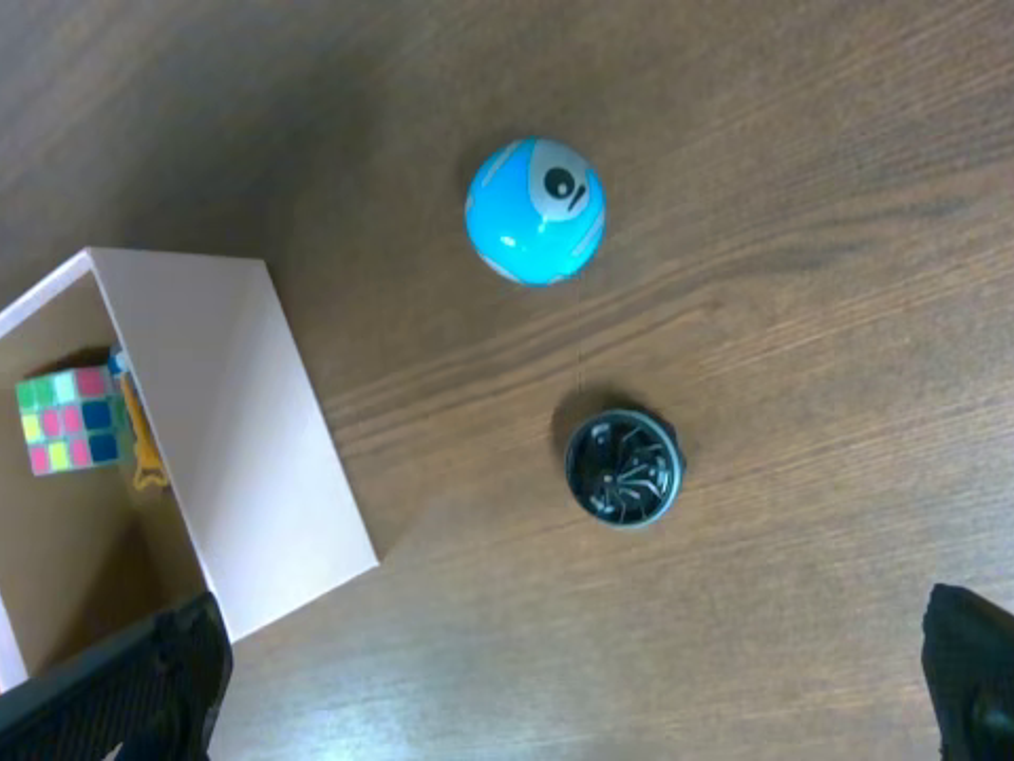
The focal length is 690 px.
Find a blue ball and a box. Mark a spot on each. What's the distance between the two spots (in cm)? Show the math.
Blue ball: pixel (537, 199), depth ≈ 26.9 cm
Box: pixel (83, 552), depth ≈ 42.4 cm
Difference in the image plane ≈ 33.9 cm
Depth difference = 42.4 − 26.9 = 15.5 cm
Total distance = √(difference in the image plane² + depth difference²) = √(33.9² + 15.5²) = 37.3 cm
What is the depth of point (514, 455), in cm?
34.7
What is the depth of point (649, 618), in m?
0.327
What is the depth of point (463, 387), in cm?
35.6
